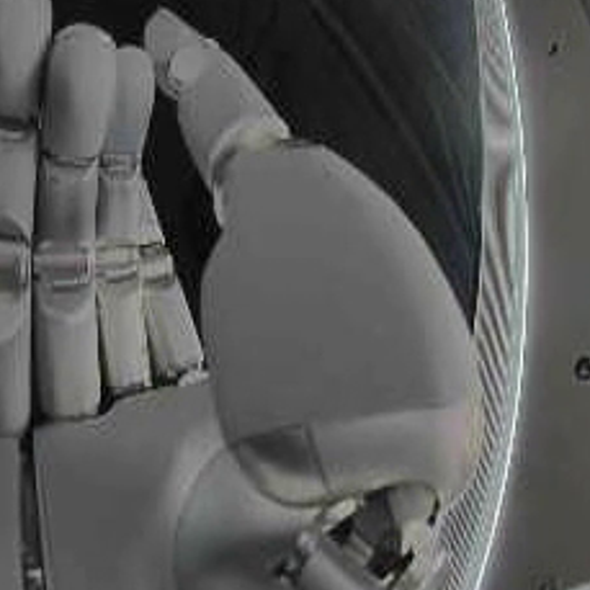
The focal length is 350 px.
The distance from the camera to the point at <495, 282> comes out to 1.6 meters.
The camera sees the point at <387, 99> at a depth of 1.1 meters.
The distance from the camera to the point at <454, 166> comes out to 1.5 meters.
